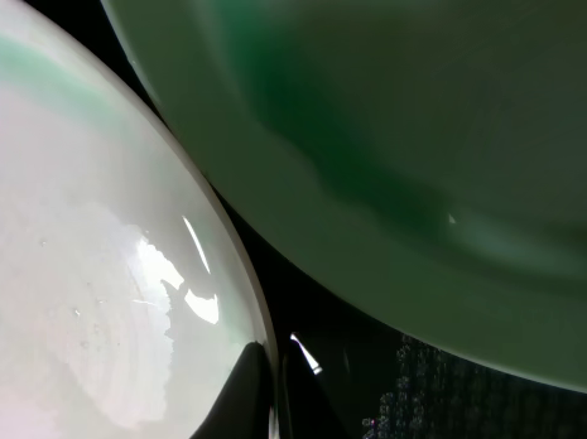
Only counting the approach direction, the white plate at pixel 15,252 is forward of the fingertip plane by 2 cm.
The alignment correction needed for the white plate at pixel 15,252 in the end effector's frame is 6 cm to the left and 2 cm up.
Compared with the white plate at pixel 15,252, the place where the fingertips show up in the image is lower.
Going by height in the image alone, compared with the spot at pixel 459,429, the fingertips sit higher.
